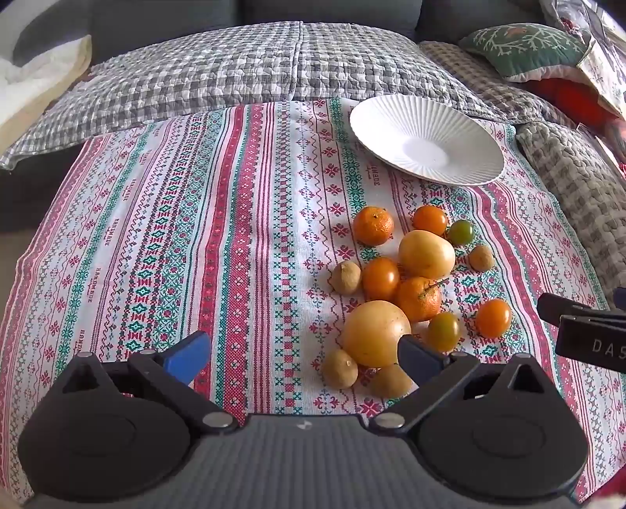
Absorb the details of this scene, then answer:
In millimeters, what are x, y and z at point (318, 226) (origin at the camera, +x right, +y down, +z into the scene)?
(14, -40, 282)

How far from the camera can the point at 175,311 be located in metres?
0.235

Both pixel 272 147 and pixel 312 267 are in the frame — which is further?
pixel 272 147

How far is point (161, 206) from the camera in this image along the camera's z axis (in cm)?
30.1

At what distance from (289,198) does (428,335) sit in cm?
18.6

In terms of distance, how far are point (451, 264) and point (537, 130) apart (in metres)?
0.388

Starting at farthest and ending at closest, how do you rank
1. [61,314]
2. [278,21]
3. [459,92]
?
[278,21] → [459,92] → [61,314]

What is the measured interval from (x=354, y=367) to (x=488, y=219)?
0.791 ft

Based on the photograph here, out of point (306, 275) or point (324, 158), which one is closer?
point (306, 275)

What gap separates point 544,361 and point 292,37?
757 mm

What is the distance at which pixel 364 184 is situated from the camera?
311 millimetres

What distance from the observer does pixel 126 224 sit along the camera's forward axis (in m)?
0.288

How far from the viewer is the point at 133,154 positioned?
36.4 cm

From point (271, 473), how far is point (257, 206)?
0.266 metres

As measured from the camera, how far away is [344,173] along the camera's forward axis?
0.319 meters

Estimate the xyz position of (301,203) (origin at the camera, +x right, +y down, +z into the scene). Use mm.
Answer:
(-3, -66, 293)

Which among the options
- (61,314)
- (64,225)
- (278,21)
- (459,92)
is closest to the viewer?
(61,314)

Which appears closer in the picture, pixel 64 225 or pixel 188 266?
pixel 188 266

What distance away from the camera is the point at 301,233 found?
10.59 inches

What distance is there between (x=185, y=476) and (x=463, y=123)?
1.558 feet

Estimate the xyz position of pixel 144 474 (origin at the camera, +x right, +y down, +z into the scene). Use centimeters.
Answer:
(-3.0, 3.9, 3.8)

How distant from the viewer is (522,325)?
0.215 meters

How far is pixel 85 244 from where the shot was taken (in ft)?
0.914
